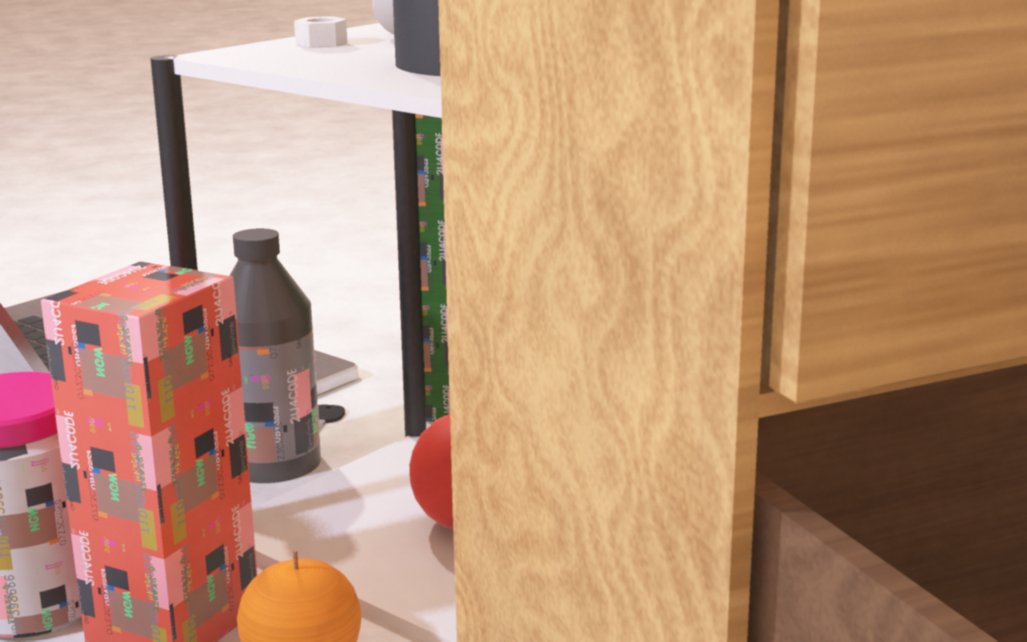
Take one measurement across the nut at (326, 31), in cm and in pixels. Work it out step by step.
Physical size ≈ 2.9 cm
Endpoints: (295, 33), (347, 31)
Apparent size = √((347 − 295)² + (33 − 31)²) = 52 px
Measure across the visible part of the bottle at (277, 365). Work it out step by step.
Physical size ≈ 16.9 cm
Endpoints: (264, 227), (289, 480)
Apparent size = √((289 − 264)² + (480 − 227)²) = 254 px
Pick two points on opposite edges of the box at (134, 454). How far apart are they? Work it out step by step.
Physical size ≈ 9.4 cm
Endpoints: (62, 460), (246, 445)
Apparent size = √((246 − 62)² + (460 − 445)²) = 185 px
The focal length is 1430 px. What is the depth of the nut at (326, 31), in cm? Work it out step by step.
Distance from the camera = focal length × physical size ÷ apparent size = 1430 × 2.9 ÷ 52 = 79.8 cm
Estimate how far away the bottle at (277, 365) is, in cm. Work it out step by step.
Distance from the camera = focal length × physical size ÷ apparent size = 1430 × 16.9 ÷ 254 = 95.1 cm
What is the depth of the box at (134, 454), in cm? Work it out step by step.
Distance from the camera = focal length × physical size ÷ apparent size = 1430 × 9.4 ÷ 185 = 72.7 cm
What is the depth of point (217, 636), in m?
0.767
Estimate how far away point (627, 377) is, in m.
0.422
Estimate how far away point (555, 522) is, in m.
0.488
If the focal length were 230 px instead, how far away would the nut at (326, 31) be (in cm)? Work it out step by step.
Distance from the camera = focal length × physical size ÷ apparent size = 230 × 2.9 ÷ 52 = 12.8 cm
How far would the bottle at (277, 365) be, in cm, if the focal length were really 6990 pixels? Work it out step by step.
Distance from the camera = focal length × physical size ÷ apparent size = 6990 × 16.9 ÷ 254 = 465.1 cm
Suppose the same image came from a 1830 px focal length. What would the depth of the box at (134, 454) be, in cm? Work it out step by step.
Distance from the camera = focal length × physical size ÷ apparent size = 1830 × 9.4 ÷ 185 = 93.0 cm
